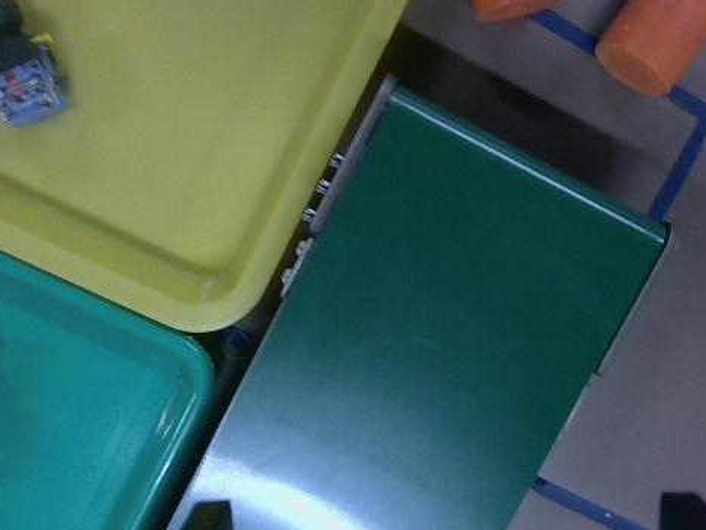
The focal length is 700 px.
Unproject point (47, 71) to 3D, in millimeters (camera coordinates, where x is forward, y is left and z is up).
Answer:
(350, 149, 95)

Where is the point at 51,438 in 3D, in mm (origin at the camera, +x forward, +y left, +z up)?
(402, 168, -98)

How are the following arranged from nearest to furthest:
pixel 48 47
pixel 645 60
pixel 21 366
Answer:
pixel 645 60 → pixel 48 47 → pixel 21 366

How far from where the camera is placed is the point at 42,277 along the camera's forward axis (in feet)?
1.194

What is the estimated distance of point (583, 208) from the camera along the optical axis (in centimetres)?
32.3

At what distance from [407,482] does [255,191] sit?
173 mm

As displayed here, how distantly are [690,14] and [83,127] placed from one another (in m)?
0.317

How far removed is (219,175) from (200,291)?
0.064 meters

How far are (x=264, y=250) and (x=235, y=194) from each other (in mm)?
44

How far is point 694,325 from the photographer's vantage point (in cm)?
40.6

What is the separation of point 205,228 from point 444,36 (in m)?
0.168

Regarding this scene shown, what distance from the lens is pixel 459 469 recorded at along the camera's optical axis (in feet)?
1.105

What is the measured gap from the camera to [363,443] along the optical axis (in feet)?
1.096

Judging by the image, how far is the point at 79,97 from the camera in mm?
377

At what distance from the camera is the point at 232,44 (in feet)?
1.232

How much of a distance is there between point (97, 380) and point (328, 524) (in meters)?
0.156

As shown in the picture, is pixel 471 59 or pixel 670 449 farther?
pixel 670 449

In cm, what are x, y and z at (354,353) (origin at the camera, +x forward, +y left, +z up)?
(32.8, -0.1, -4.1)

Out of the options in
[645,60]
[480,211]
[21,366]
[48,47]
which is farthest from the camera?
[21,366]

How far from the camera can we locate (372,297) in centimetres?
32.5

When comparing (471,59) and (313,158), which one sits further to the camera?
(471,59)

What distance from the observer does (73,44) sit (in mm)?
373
